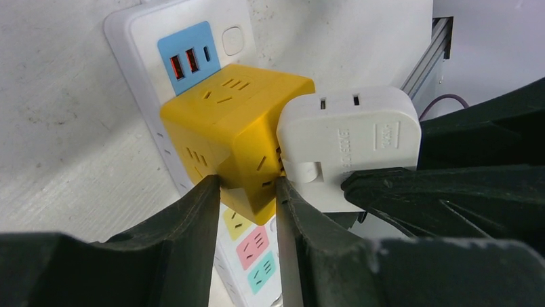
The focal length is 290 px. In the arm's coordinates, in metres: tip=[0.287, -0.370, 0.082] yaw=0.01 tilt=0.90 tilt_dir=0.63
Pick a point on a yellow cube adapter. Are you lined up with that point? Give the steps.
Yellow cube adapter: pixel (220, 118)
Going straight down, the gripper lands at: (245, 181)
Error right in the image ≈ -0.011 m
Error up in the image ≈ 0.035 m
Image right, in the arm's axes = (cos(yaw), sin(yaw)) = (cos(0.01), sin(0.01)) = (1.000, 0.010)
Image up, in the arm's axes = (-sin(yaw), cos(yaw)) = (-0.010, 1.000)
Move = error right × image right + error up × image up = -0.011 × (1.000, 0.010) + 0.035 × (-0.010, 1.000) = (-0.011, 0.035) m
Target = tip + move = (0.287, -0.370) + (-0.011, 0.035) = (0.276, -0.335) m
Length of the move = √((-0.011)² + 0.035²) = 0.037 m
Lined up (within 0.02 m)? 0.037 ≥ 0.02, so no
